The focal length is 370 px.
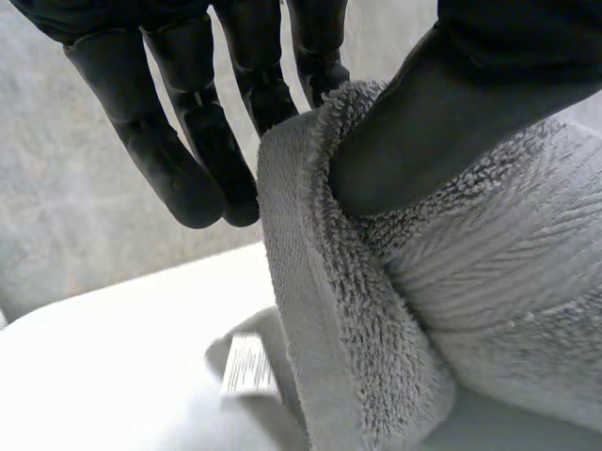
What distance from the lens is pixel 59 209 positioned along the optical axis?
0.49 metres

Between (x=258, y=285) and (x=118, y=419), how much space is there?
0.20m

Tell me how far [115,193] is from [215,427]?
370mm

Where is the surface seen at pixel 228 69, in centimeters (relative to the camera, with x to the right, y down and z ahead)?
(-10.2, -21.9, 50.7)

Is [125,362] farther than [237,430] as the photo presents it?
Yes

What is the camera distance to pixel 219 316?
15.43 inches

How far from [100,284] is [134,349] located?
211 millimetres

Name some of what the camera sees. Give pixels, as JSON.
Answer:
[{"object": "white label", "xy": [246, 365]}]

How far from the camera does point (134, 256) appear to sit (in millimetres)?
533

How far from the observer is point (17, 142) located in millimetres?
454

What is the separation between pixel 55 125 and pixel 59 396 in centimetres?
32.8

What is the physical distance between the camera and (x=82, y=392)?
317 millimetres

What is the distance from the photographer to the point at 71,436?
271 mm

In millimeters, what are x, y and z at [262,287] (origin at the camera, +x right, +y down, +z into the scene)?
(-46, 70, 434)

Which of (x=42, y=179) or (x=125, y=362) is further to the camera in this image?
(x=42, y=179)

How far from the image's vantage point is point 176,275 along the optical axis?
51.8 cm

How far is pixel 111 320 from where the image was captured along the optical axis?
16.90 inches

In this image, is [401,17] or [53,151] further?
[401,17]
